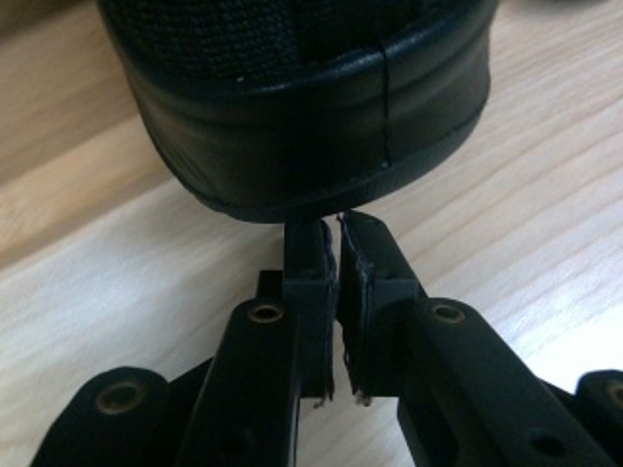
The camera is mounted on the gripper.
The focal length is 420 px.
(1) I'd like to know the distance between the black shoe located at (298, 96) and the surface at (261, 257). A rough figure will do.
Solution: 3 in
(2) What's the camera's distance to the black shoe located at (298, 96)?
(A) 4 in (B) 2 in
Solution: (B) 2 in
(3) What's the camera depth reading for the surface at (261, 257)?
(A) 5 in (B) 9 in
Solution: (A) 5 in
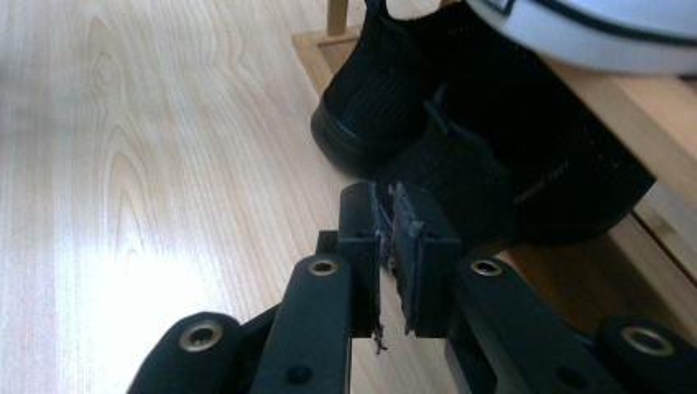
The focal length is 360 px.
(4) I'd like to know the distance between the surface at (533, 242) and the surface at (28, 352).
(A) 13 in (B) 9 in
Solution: (A) 13 in
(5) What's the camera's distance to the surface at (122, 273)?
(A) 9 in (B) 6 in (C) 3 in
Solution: (A) 9 in
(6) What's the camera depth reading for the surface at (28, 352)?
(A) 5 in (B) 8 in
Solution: (B) 8 in
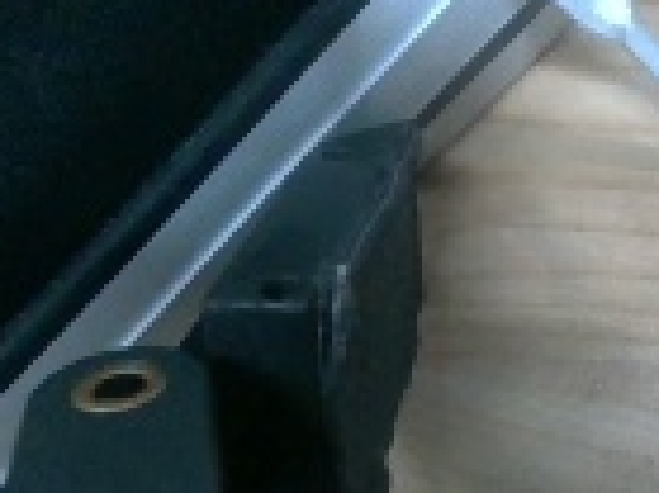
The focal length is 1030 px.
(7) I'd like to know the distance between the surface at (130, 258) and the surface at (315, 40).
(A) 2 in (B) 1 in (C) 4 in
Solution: (B) 1 in
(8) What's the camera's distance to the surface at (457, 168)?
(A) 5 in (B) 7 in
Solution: (A) 5 in
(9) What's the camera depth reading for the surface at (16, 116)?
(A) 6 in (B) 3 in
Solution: (B) 3 in
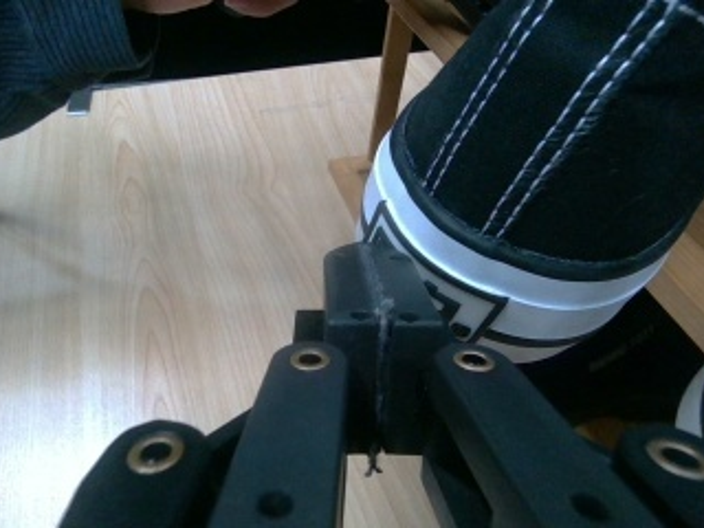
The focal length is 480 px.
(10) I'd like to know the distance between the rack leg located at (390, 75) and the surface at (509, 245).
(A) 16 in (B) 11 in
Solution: (B) 11 in
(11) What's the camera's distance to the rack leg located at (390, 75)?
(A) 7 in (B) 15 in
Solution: (B) 15 in
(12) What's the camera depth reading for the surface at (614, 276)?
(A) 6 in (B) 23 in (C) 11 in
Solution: (A) 6 in
